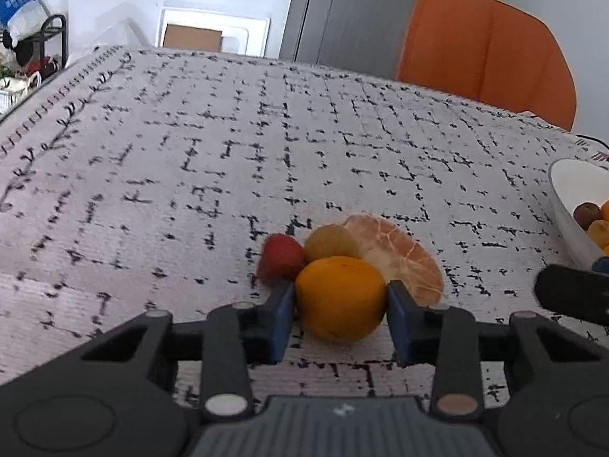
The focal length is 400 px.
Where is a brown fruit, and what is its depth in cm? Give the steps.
Position in the image: (331, 242)
Opposite edges: (304, 244), (356, 240)
Apparent size = √((356 - 304)² + (244 - 240)²) = 52 px
Actual size ≈ 2.5 cm
Distance from the camera = focal length × actual size / apparent size = 400 × 2.5 / 52 = 19.2 cm
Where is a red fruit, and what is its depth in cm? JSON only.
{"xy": [280, 257], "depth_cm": 17.2}
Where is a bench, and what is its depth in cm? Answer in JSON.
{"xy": [187, 170], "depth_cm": 22.8}
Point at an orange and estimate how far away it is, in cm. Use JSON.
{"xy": [341, 303], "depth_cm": 13.6}
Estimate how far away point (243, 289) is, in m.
0.17
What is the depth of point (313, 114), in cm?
34.0
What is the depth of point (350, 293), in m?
0.14
